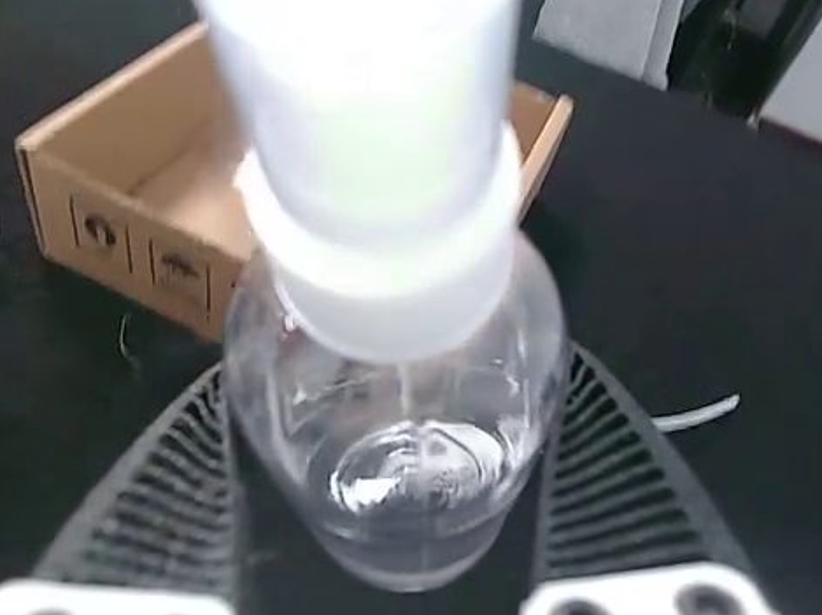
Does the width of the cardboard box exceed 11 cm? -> No
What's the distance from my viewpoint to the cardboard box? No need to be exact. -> 32 cm
